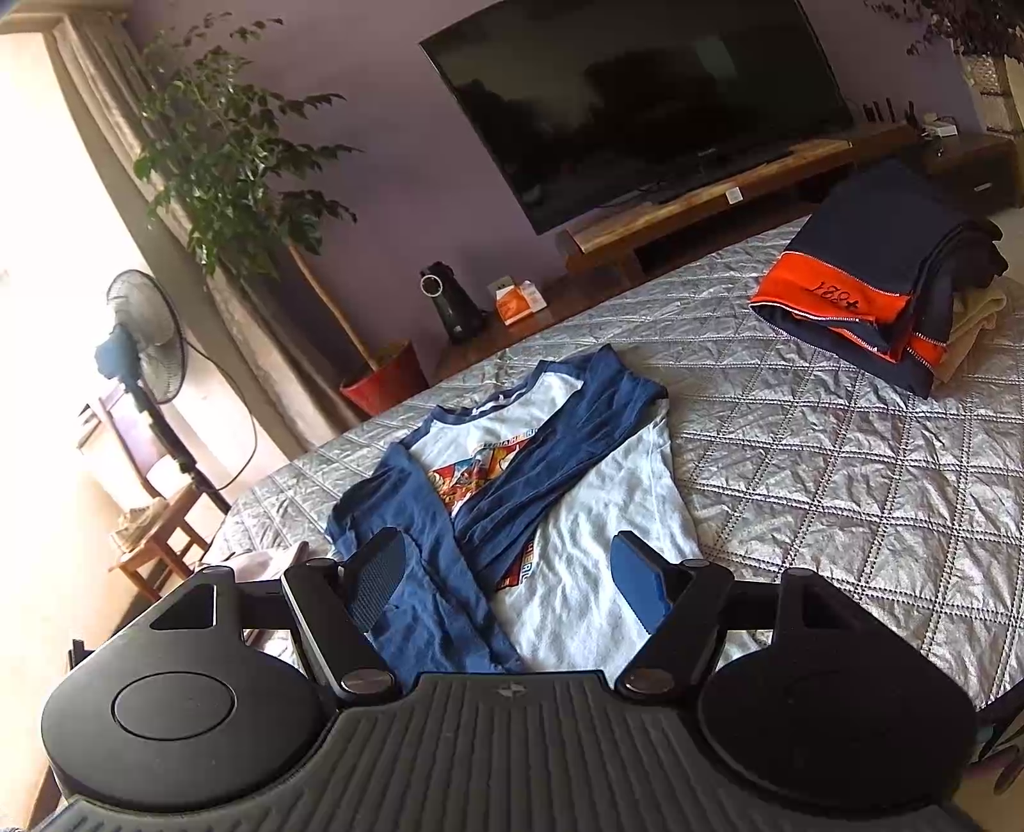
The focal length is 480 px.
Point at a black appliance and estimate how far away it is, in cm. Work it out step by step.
Position in the image: (460, 316)
Edge pixels: (431, 265), (472, 337)
Apparent size = √((472 - 431)² + (337 - 265)²) = 83 px
True size ≈ 24.2 cm
Distance from the camera = focal length × true size / apparent size = 480 × 24.2 / 83 = 140.0 cm
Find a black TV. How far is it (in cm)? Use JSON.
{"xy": [592, 102], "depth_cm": 96.6}
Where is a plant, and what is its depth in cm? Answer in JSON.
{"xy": [222, 157], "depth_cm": 83.6}
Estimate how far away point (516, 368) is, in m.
0.657
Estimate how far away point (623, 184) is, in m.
1.080
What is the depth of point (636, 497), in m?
0.343
